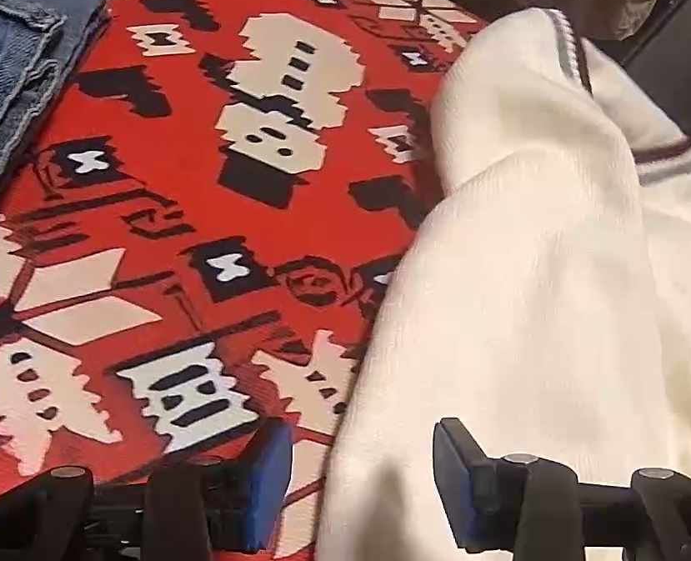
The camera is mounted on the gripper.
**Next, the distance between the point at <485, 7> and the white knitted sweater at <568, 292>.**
Somewhere around 0.783 metres.

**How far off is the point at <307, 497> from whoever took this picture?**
The depth is 0.187 metres.

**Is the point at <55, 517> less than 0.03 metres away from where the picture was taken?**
Nope.

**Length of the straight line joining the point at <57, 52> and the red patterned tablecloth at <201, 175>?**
They're about 0.079 metres apart.

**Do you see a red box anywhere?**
Nope.

